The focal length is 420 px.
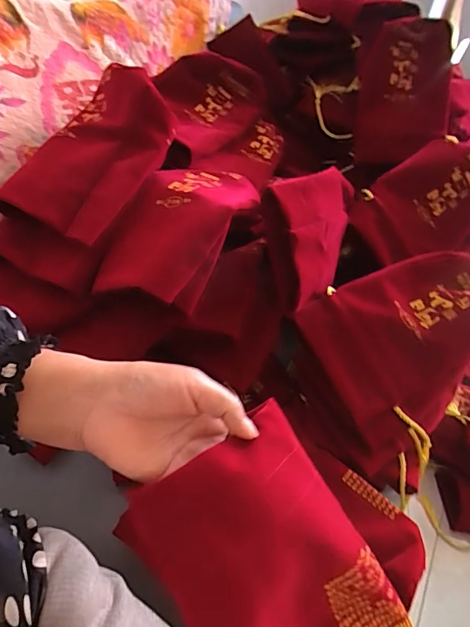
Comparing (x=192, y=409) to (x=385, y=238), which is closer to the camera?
(x=192, y=409)

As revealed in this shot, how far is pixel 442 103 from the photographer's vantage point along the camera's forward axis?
1.815 ft

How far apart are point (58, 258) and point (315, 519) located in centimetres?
33.3

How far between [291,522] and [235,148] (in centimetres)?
46.3

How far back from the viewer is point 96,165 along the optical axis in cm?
45.1

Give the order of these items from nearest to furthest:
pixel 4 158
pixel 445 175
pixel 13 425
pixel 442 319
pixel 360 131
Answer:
1. pixel 13 425
2. pixel 442 319
3. pixel 4 158
4. pixel 445 175
5. pixel 360 131

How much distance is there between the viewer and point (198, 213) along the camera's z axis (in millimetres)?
389

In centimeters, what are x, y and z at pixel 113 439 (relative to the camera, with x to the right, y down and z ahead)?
(-7.5, 7.8, 26.2)

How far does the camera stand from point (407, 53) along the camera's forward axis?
1.832 feet

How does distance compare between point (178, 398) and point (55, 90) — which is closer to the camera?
point (178, 398)

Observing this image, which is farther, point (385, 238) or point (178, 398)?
point (385, 238)

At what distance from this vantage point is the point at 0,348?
0.916ft

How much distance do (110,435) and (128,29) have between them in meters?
0.525

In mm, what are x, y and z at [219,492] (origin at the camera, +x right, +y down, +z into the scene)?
(-9, 108, 255)

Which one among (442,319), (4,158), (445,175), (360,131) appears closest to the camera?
(442,319)

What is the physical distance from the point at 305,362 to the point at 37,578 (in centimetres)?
33.4

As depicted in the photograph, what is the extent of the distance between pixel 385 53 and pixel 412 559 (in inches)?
23.33

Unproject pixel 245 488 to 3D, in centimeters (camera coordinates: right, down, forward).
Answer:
(0.6, 10.7, 26.0)

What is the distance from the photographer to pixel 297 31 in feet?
1.960

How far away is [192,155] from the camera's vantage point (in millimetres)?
493

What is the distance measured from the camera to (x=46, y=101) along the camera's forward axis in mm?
496

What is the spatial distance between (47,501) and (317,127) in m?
0.629

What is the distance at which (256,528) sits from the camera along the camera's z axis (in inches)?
10.12
